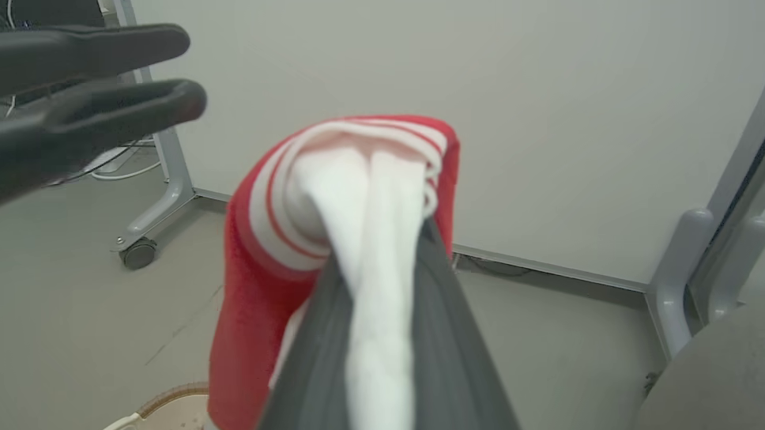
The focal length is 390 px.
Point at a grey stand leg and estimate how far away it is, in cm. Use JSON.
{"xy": [695, 227], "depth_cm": 55.0}
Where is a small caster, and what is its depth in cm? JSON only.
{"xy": [137, 254], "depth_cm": 75.1}
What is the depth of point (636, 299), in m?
0.699
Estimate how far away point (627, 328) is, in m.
0.651
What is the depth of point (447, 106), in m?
0.586
